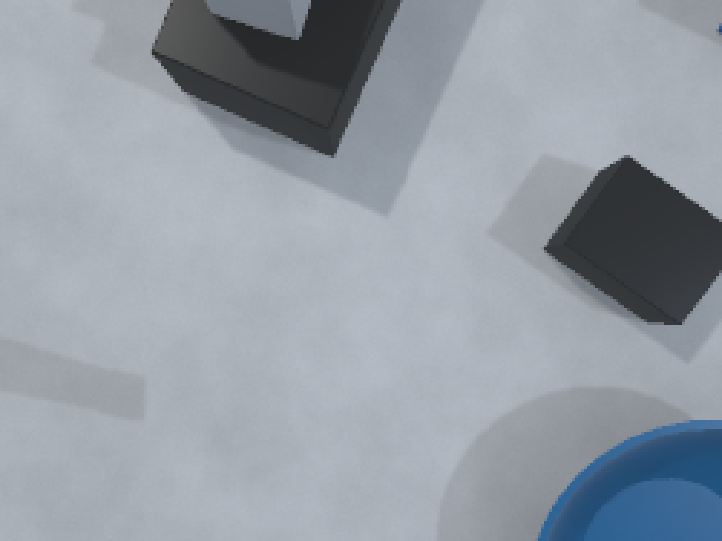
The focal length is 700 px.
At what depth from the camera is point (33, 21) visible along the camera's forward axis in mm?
273

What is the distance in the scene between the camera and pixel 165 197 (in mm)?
270

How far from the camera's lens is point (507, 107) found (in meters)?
0.272

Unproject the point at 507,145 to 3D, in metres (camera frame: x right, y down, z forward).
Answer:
(0.053, -0.044, 0.272)

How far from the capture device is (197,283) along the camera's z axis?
0.880ft

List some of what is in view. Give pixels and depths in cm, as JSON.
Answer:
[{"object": "block", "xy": [642, 243], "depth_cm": 24.2}]

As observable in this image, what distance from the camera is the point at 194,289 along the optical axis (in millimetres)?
268

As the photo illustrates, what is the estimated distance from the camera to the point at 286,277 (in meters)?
0.269

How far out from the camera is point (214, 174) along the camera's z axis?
0.887 feet

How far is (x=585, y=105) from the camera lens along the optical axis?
27.2cm

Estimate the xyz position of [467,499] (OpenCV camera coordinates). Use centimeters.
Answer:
(4.1, 8.9, 26.5)
